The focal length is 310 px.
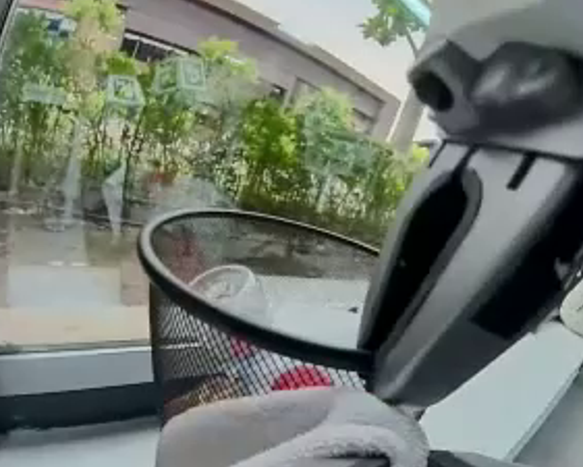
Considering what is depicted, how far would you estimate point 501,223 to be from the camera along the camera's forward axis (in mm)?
72

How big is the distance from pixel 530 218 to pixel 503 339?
0.121ft

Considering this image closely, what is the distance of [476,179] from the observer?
0.089m

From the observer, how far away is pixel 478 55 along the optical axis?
84 millimetres

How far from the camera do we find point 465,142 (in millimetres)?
104

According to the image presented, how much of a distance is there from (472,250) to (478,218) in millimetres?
10

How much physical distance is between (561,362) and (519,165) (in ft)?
4.048

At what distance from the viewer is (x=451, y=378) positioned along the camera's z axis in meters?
0.080

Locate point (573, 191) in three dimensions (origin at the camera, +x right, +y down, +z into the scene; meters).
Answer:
(0.066, -0.014, 0.057)

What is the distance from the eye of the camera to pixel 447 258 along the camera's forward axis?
0.283 feet

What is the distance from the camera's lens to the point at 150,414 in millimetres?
339

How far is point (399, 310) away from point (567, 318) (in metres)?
1.861

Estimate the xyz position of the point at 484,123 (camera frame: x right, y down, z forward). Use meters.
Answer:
(0.060, -0.039, 0.090)

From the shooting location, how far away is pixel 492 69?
0.080m

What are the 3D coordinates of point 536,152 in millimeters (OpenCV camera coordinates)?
(63, -26, 69)

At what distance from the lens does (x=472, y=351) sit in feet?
0.248

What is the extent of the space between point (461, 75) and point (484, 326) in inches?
3.15
